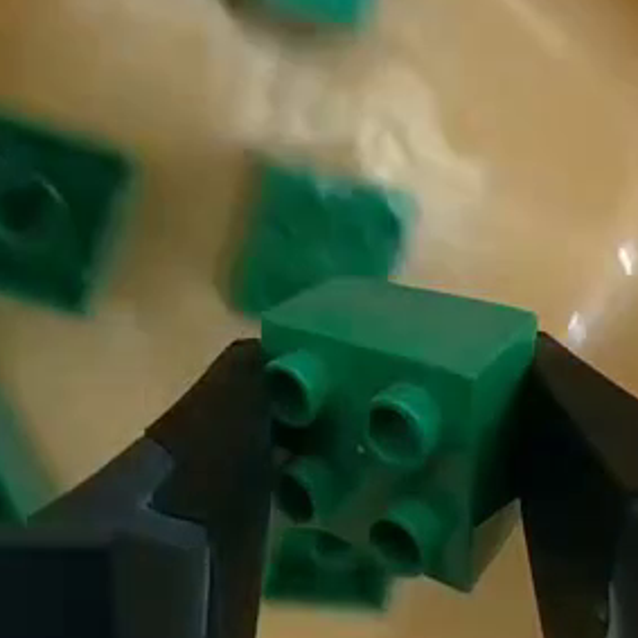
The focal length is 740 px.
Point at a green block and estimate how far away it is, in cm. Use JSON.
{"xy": [397, 368], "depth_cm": 8.5}
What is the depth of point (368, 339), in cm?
8.8
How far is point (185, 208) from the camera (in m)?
0.16
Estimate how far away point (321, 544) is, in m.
0.10
